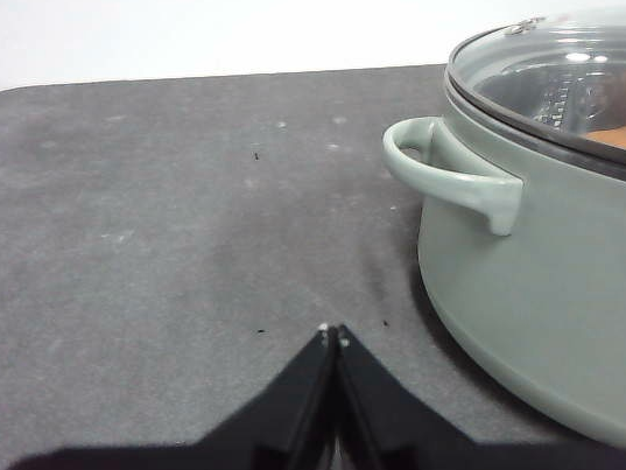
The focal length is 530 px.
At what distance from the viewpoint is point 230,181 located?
0.467 meters

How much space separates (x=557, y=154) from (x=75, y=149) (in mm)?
479

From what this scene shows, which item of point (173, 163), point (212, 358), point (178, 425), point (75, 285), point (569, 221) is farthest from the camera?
point (173, 163)

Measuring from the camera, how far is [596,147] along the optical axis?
17.2 centimetres

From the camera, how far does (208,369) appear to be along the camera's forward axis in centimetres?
28.5

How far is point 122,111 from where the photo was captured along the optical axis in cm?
62.4

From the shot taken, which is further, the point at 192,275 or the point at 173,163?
the point at 173,163

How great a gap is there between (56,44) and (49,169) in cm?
28.4

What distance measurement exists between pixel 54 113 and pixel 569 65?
1.810ft

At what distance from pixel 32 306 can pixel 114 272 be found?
5.2cm

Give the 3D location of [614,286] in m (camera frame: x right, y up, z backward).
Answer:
(0.105, -0.018, -0.180)

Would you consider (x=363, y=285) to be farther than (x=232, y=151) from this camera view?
No

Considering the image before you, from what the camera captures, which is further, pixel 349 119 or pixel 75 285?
pixel 349 119

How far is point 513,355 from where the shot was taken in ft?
0.745

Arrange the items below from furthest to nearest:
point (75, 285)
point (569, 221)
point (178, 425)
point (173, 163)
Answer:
point (173, 163)
point (75, 285)
point (178, 425)
point (569, 221)

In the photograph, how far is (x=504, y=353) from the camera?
0.232 metres

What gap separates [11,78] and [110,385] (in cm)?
59.5

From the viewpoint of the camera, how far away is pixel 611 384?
195 millimetres

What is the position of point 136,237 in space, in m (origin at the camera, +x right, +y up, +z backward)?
(-0.129, -0.002, -0.396)

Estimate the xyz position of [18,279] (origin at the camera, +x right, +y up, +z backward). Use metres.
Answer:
(-0.194, -0.029, -0.358)

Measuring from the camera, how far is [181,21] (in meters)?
0.698

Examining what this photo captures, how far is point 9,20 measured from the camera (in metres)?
0.678
